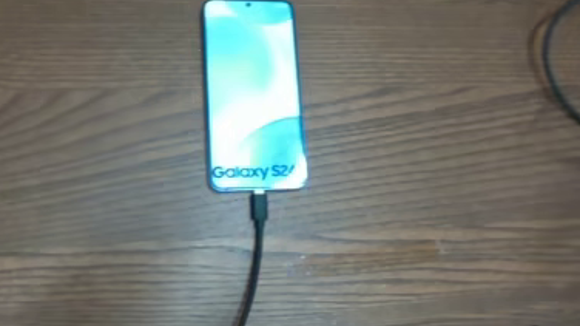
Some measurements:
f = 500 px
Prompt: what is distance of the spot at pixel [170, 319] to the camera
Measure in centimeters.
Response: 35.1 centimeters

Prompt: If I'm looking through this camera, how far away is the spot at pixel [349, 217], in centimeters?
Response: 40.2 centimeters

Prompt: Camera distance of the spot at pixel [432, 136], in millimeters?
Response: 437 millimeters

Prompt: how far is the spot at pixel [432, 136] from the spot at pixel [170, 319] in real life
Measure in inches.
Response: 10.2 inches

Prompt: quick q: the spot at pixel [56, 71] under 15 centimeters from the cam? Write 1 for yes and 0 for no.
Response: 0

